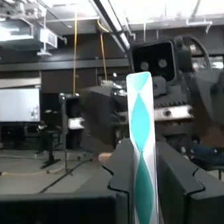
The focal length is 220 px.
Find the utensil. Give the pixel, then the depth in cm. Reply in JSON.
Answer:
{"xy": [141, 144], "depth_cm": 9.2}

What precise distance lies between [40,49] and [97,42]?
1350 mm

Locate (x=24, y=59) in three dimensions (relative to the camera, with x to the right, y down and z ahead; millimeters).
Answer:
(-2061, -1242, 5167)

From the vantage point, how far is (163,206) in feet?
0.28

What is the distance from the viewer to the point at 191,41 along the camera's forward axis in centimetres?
21.3

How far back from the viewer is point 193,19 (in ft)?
14.00

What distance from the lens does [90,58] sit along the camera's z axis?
488.2 centimetres

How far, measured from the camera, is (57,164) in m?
4.48

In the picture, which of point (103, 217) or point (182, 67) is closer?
point (103, 217)

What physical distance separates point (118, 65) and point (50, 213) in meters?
4.84

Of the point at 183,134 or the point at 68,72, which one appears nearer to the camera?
the point at 183,134

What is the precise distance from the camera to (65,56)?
498.4 cm

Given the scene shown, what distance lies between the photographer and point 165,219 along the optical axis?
0.276ft

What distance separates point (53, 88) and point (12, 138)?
1570 mm

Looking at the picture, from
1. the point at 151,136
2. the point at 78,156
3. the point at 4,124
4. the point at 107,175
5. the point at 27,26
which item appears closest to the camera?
the point at 107,175

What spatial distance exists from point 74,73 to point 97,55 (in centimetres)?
66.4

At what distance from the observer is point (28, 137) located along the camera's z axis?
5.19 m

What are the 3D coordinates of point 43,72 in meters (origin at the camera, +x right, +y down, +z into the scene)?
(-1.591, -0.920, 5.098)
